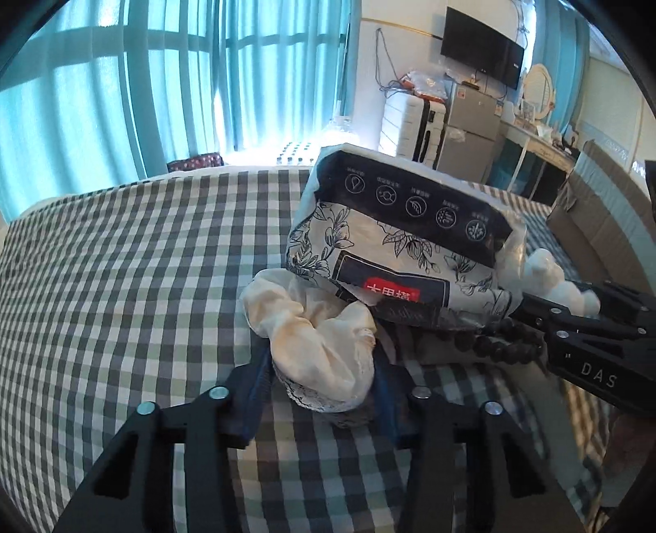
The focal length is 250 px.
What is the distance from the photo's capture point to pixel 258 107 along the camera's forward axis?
1.421 meters

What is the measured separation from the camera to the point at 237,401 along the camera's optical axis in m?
0.073

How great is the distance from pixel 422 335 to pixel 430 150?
58.71 inches

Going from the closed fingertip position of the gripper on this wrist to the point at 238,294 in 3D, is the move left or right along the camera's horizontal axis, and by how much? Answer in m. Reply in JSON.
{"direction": "left", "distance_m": 0.049}

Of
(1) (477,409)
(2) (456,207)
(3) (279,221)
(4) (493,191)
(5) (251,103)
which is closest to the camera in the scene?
(1) (477,409)

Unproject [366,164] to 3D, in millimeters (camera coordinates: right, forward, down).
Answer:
(19, 91, -46)

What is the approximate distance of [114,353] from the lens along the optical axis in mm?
118

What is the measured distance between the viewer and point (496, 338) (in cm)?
11.2

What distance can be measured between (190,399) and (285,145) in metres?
1.574

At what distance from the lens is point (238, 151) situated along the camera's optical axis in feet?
5.355

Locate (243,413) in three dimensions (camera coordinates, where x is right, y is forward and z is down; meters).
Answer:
(-0.023, 0.069, 0.041)

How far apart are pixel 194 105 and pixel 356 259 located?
1559 mm

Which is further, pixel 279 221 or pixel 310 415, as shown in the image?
pixel 279 221

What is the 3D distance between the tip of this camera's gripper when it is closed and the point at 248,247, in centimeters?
9.3

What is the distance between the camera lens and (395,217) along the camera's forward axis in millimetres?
99

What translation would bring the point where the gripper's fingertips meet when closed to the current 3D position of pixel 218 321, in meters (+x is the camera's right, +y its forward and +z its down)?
(-0.059, 0.010, -0.011)

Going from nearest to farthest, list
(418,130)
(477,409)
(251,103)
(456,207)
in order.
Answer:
(477,409), (456,207), (418,130), (251,103)

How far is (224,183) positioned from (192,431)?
0.701ft

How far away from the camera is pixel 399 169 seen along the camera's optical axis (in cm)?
8.9

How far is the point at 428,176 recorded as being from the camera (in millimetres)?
88

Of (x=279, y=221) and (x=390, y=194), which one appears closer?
(x=390, y=194)

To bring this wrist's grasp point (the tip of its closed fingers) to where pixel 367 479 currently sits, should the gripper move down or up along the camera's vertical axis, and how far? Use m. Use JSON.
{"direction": "down", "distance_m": 0.059}

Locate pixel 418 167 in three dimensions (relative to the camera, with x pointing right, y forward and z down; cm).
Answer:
(4.0, 8.9, -4.6)

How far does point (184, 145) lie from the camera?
117.6cm

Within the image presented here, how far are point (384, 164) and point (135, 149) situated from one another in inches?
39.59

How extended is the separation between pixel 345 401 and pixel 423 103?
147.7 centimetres

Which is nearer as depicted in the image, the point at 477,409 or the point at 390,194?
the point at 477,409
